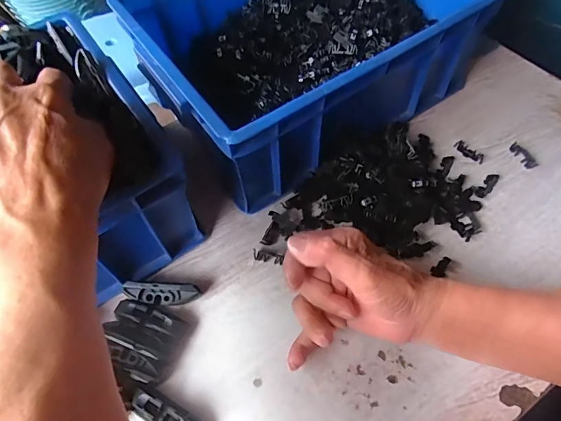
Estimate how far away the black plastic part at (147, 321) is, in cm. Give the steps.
Edge pixels: (118, 303), (185, 332)
True span ~ 6.6 cm
Apparent span = sqrt((185 - 118)**2 + (332 - 303)**2) = 73 px
Focal length ~ 400 px
Distance from the camera = focal length * true span / apparent span = 400 * 6.6 / 73 = 36.2 cm
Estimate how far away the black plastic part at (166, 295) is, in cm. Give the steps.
Edge pixels: (122, 291), (201, 294)
True span ~ 7.3 cm
Apparent span = sqrt((201 - 122)**2 + (294 - 291)**2) = 79 px
Distance from the camera = focal length * true span / apparent span = 400 * 7.3 / 79 = 37.0 cm
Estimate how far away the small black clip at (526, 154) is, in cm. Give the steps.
Edge pixels: (512, 143), (534, 167)
True span ~ 3.6 cm
Apparent span = sqrt((534 - 512)**2 + (167 - 143)**2) = 33 px
Distance from the camera = focal length * true span / apparent span = 400 * 3.6 / 33 = 43.6 cm
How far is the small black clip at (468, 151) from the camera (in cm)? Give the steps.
Edge pixels: (455, 143), (483, 161)
True span ~ 3.8 cm
Apparent span = sqrt((483 - 455)**2 + (161 - 143)**2) = 33 px
Distance from the camera = focal length * true span / apparent span = 400 * 3.8 / 33 = 46.1 cm
